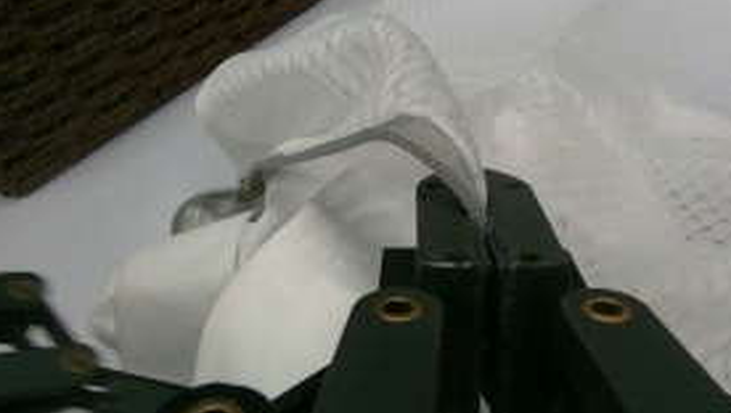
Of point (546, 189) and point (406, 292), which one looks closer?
point (406, 292)

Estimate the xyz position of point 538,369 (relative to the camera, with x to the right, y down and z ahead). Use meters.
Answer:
(0.024, 0.023, 0.080)

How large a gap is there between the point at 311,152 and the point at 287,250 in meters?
0.04

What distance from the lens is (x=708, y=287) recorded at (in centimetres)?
18.9

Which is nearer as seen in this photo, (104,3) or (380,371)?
(380,371)

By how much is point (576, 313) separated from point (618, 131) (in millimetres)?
197

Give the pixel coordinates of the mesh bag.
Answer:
[705, 128]

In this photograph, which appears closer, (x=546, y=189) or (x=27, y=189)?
(x=546, y=189)

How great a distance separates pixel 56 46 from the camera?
9.85 inches

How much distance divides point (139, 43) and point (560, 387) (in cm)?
25.7

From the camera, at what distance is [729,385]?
0.558 feet

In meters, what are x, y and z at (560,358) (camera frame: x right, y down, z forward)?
(0.025, 0.019, 0.072)

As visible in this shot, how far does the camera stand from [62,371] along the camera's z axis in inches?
5.52

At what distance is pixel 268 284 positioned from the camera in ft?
0.42

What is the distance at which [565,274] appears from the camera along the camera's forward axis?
7.8cm

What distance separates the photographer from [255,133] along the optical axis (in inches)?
7.62

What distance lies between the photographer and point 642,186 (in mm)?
222

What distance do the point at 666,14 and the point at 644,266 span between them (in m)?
0.17
